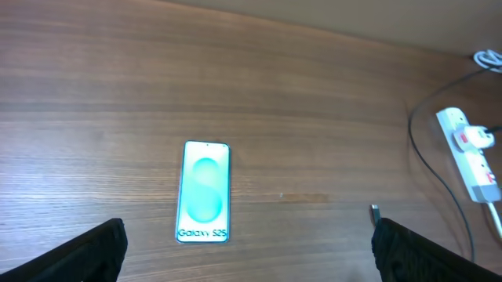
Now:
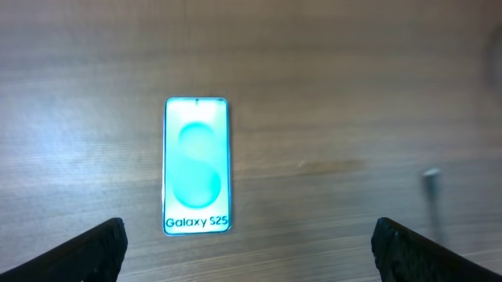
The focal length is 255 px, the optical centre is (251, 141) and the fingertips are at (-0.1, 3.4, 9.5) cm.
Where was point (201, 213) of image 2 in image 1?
[207, 226]
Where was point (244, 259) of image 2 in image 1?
[236, 267]
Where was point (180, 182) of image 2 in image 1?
[192, 201]
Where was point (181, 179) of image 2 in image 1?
[193, 199]
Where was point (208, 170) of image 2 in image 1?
[213, 194]
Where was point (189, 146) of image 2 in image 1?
[200, 175]
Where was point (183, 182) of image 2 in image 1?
[194, 201]
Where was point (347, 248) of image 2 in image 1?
[317, 263]
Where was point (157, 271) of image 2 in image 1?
[167, 273]
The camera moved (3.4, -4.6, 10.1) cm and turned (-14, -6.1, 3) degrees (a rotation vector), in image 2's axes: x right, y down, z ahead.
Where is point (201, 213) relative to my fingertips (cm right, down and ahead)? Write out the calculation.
Match in image 1: (207, 226)
Lens distortion: small
Without the rotation = (207, 226) rotated by (14, 6.1, -3) degrees = (239, 162)
Parallax in y = 162 − 213 = -51 px
Pixels from centre = 162 − 141 = 21 px
Depth = (focal length × move down − pixels from centre × move ahead) ÷ parallax = (255 × (-4.6) − 21 × 10.1) ÷ (-51) = (-1173 − 212.1) ÷ (-51) = -1385.1 ÷ (-51) = 27.2 cm
Right of the camera = (x − centre x) × depth ÷ focal length = (201 − 251) × 27.2 ÷ 255 = -5.3 cm
Down from the camera = (y − centre y) × depth ÷ focal length = (213 − 141) × 27.2 ÷ 255 = 7.7 cm
From the fingertips = (right, down, depth) − fingertips = (-5.3, 7.7, 27.2) − (-0.1, 3.4, 9.5) = (-5.2, 4.3, 17.7) cm
Between the fingers? no
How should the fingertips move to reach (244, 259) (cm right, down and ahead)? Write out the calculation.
Match in image 1: (236, 267)
Lens distortion: small
Without the rotation = (236, 267) rotated by (14, 6.1, -3) degrees = (268, 196)
Parallax in y = 196 − 259 = -63 px
Pixels from centre = 196 − 141 = 55 px
Depth = (focal length × move down − pixels from centre × move ahead) ÷ parallax = (255 × (-4.6) − 55 × 10.1) ÷ (-63) = (-1173 − 555.5) ÷ (-63) = -1728.5 ÷ (-63) = 27.4 cm
Right of the camera = (x − centre x) × depth ÷ focal length = (244 − 251) × 27.4 ÷ 255 = -0.8 cm
Down from the camera = (y − centre y) × depth ÷ focal length = (259 − 141) × 27.4 ÷ 255 = 12.7 cm
From the fingertips = (right, down, depth) − fingertips = (-0.8, 12.7, 27.4) − (-0.1, 3.4, 9.5) = (-0.7, 9.3, 17.9) cm
Between the fingers? no
